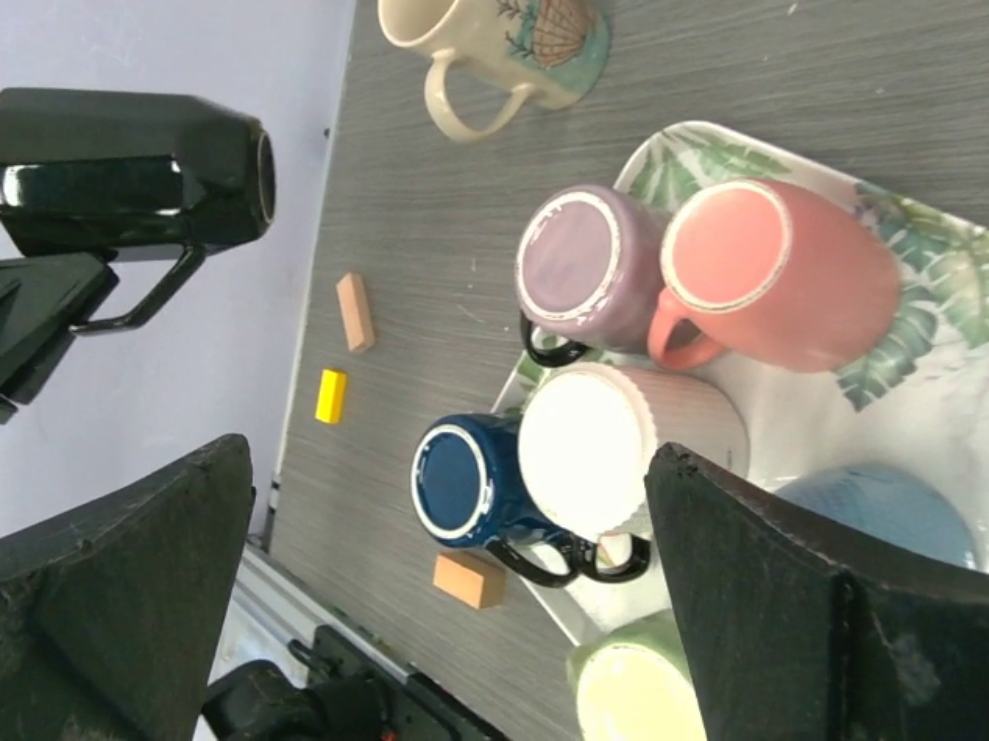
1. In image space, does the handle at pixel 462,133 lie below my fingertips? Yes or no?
No.
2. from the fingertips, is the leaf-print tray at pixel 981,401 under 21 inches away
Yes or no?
Yes.
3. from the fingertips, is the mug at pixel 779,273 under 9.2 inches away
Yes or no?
Yes.
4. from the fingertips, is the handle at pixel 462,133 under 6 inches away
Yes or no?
No.
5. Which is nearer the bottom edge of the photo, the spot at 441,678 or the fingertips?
The spot at 441,678.
